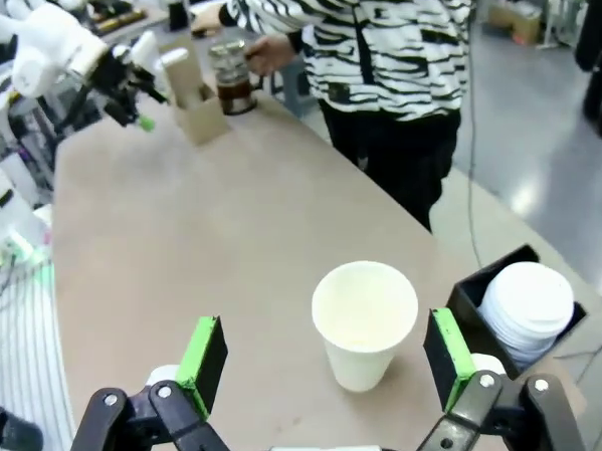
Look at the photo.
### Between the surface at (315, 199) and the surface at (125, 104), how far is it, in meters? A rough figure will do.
0.40

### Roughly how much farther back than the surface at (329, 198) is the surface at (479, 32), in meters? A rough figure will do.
2.98

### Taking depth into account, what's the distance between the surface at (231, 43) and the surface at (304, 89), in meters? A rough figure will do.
1.73

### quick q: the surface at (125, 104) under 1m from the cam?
yes

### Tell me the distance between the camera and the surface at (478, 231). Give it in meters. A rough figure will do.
1.59

